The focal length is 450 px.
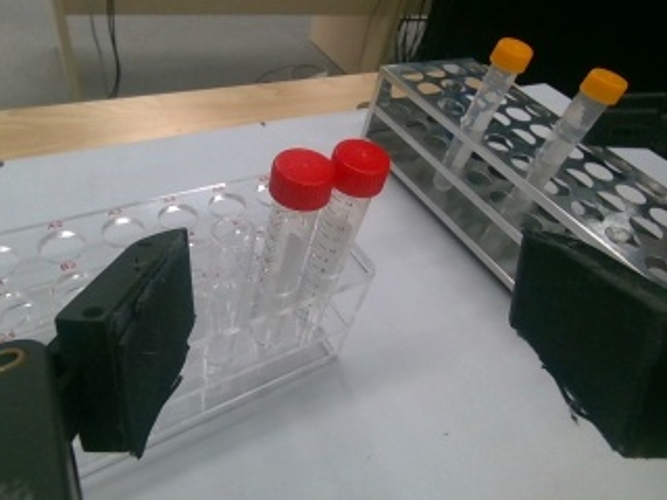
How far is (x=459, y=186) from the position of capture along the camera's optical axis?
315 mm

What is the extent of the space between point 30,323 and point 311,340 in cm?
12.3

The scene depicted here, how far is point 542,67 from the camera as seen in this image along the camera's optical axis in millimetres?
1213

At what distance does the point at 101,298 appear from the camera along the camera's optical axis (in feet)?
0.216

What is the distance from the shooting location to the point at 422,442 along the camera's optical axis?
22.6 cm

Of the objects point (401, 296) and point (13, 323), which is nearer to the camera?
point (13, 323)

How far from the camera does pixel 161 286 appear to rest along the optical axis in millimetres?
76

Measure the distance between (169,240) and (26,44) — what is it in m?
2.201

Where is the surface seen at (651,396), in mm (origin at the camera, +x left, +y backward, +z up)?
(-47, -70, -22)

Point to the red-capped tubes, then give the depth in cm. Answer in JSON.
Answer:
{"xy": [303, 188], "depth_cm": 14.1}

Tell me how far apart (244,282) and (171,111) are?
29.7 centimetres

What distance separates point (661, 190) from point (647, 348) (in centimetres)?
28.3

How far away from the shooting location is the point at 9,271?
160 millimetres

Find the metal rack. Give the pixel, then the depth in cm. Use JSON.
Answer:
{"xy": [595, 188], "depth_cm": 28.1}

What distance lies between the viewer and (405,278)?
301 mm

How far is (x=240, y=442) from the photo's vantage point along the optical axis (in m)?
0.206

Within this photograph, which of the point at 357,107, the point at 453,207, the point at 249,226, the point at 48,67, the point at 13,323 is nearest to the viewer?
the point at 13,323

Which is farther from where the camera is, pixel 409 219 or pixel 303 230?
pixel 409 219

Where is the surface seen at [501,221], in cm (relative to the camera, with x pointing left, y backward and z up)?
(-10.6, -29.3, 1.8)
